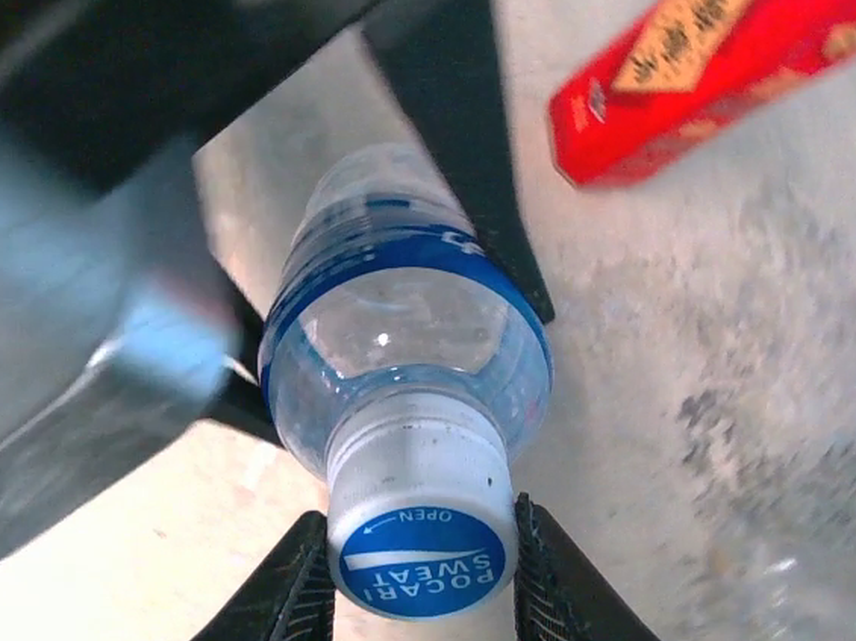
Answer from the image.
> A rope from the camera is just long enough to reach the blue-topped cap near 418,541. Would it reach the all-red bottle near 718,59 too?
No.
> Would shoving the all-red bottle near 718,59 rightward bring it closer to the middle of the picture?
No.
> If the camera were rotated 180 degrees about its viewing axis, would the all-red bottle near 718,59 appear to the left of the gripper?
Yes.
